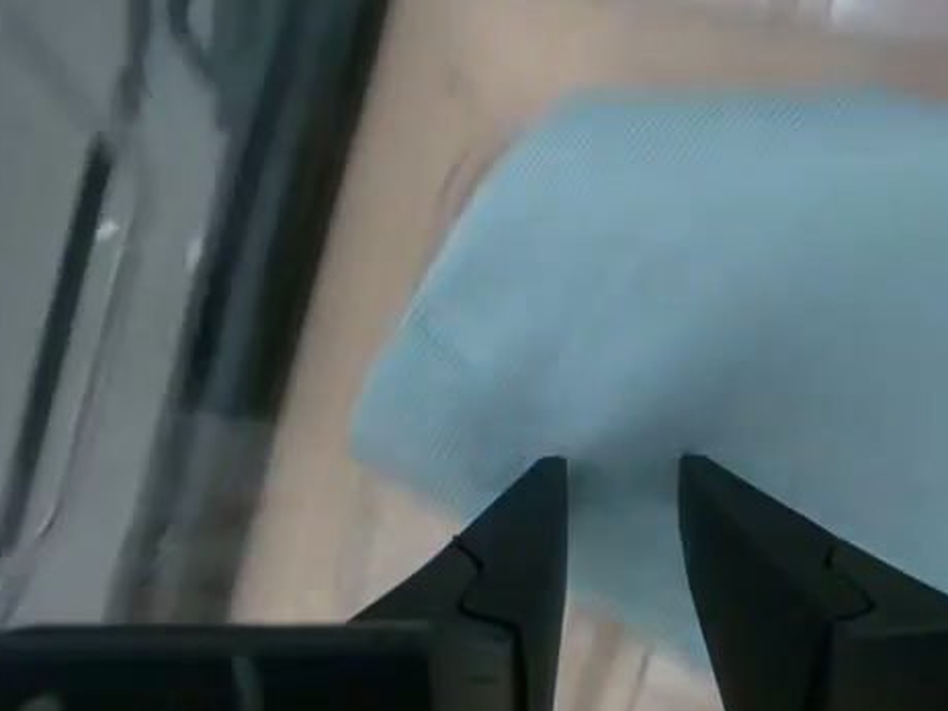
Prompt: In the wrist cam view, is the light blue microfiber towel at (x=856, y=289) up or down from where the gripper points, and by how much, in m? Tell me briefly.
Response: A correction of 0.031 metres up.

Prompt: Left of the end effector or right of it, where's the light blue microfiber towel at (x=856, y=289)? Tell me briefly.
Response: From what I can see, right.

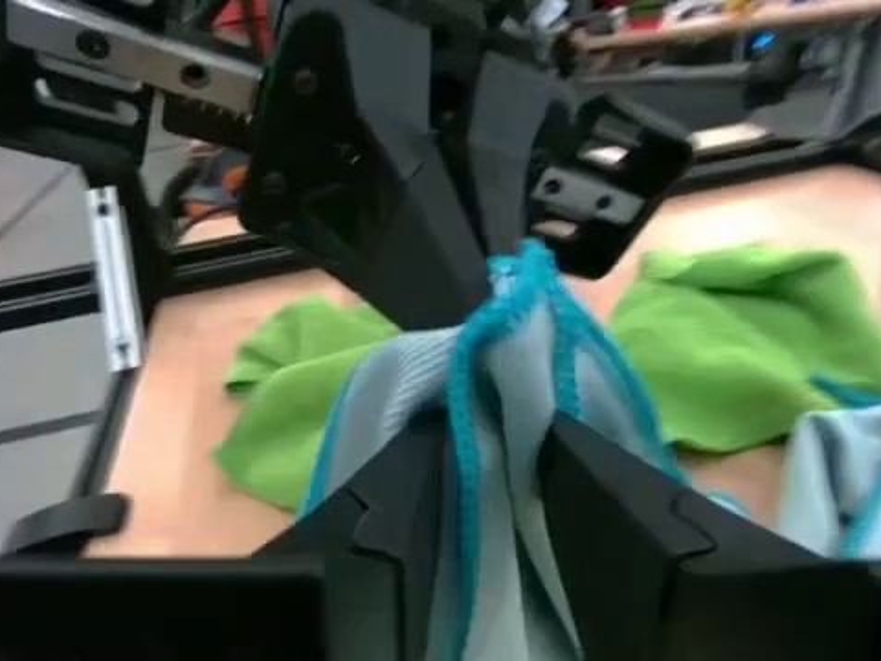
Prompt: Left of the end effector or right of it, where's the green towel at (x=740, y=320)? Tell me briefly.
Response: From what I can see, right.

